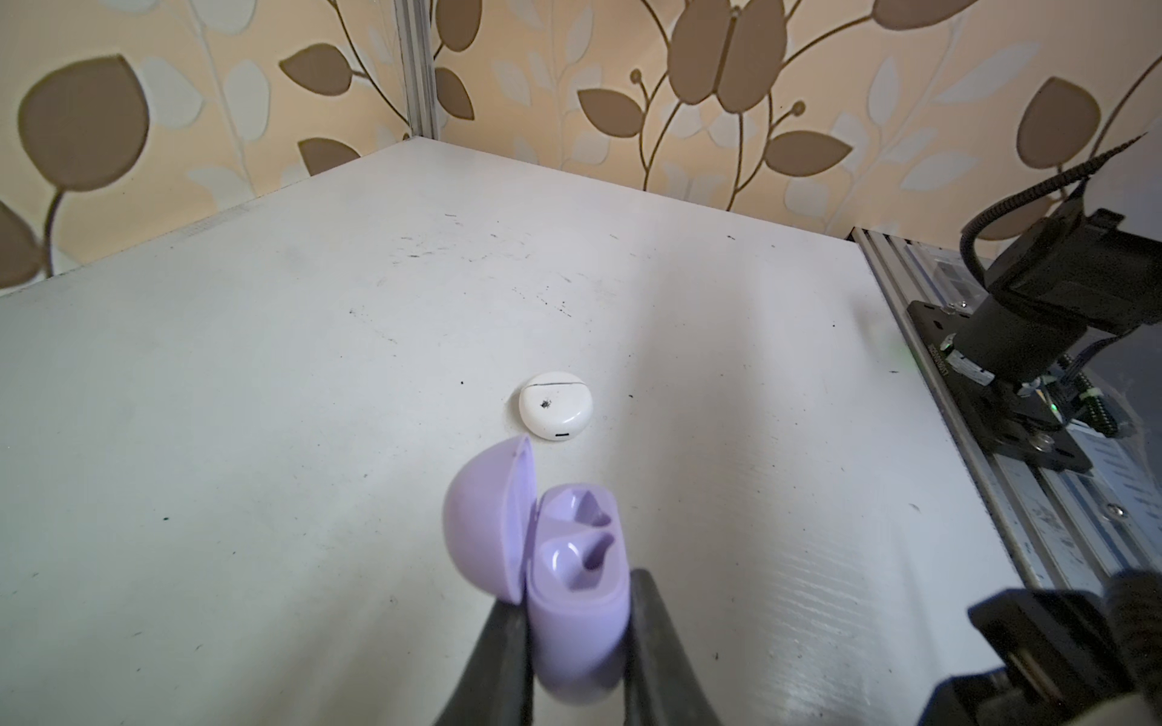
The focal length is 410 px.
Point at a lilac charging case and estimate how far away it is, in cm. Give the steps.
Location: (546, 553)
Endpoints: (505, 601), (619, 518)
Size in the image = √((619 − 505)² + (601 − 518)²) = 141 px
Physical size ≈ 2.7 cm
Depth = focal length × physical size ÷ size in the image = 410 × 2.7 ÷ 141 = 7.9 cm
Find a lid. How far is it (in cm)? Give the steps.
Location: (490, 500)
Endpoints: (443, 509), (529, 520)
Size in the image = √((529 − 443)² + (520 − 509)²) = 87 px
Physical size ≈ 1.8 cm
Depth = focal length × physical size ÷ size in the image = 410 × 1.8 ÷ 87 = 8.5 cm
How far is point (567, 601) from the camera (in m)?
0.073
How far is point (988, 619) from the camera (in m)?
0.116
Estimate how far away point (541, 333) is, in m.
0.342
